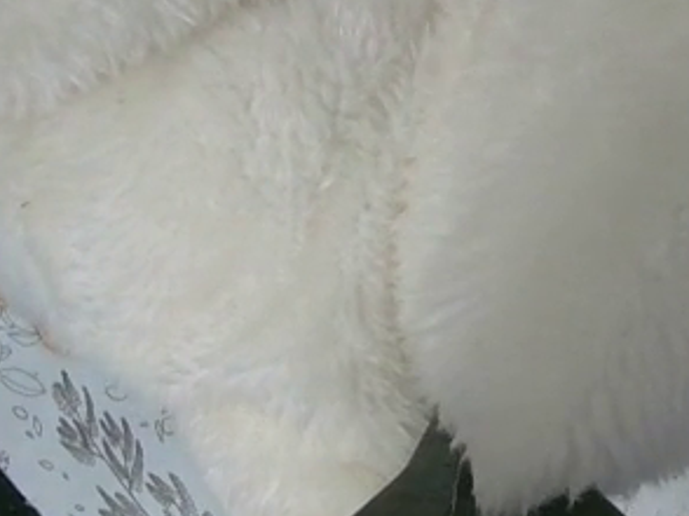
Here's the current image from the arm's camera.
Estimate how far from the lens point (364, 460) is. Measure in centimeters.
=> 13.7
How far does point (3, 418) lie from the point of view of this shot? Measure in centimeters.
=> 35.5
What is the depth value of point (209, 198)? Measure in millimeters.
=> 143
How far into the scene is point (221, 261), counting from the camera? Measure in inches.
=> 5.6
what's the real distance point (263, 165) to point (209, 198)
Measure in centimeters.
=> 1.0
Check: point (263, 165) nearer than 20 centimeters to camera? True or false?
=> true
